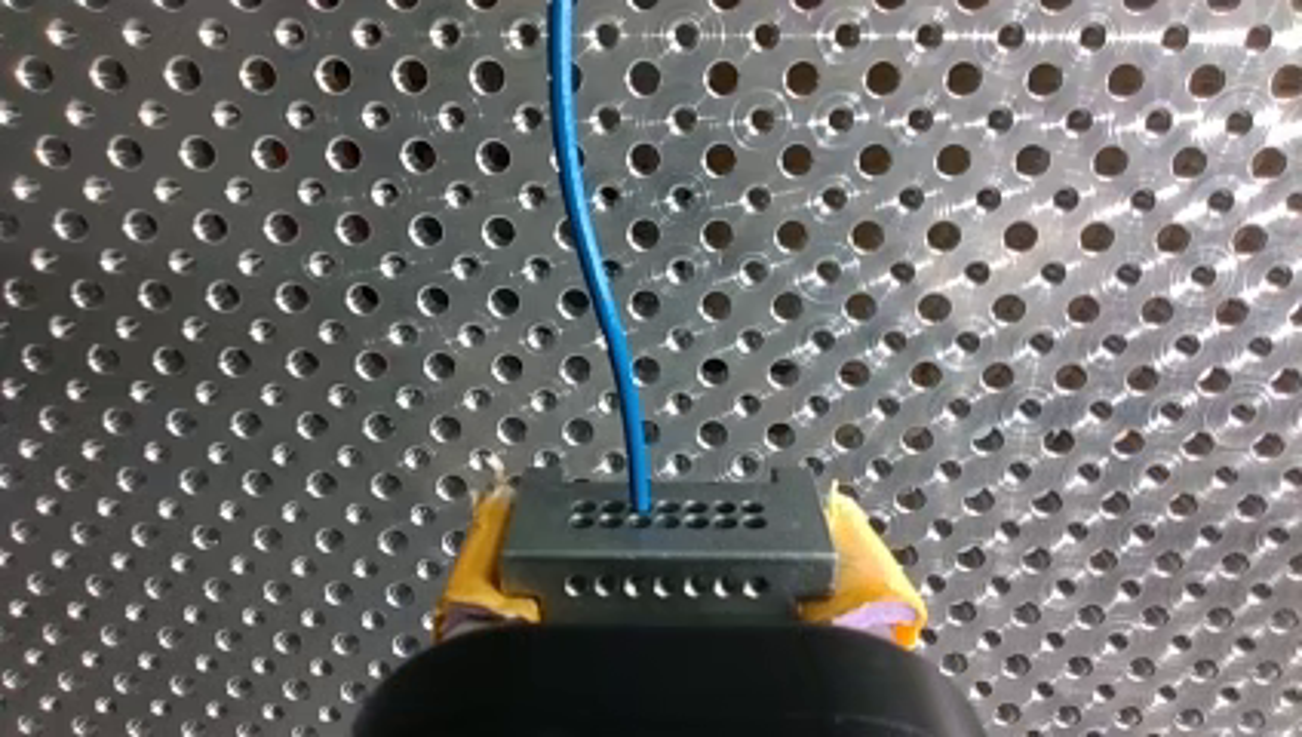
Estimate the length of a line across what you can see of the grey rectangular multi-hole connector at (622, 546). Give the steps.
True size ≈ 4.1 cm
Edge pixels: (505, 546), (833, 546)
Size in the image = 833 − 505 = 328 px
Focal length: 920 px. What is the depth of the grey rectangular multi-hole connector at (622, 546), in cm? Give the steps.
Depth = focal length × true size / size in the image = 920 × 4.1 / 328 = 11.5 cm
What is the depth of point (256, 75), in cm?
24.3
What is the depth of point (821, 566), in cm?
11.3
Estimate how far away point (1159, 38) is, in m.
0.227
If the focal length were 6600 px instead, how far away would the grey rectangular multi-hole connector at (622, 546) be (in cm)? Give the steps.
Depth = focal length × true size / size in the image = 6600 × 4.1 / 328 = 82.5 cm
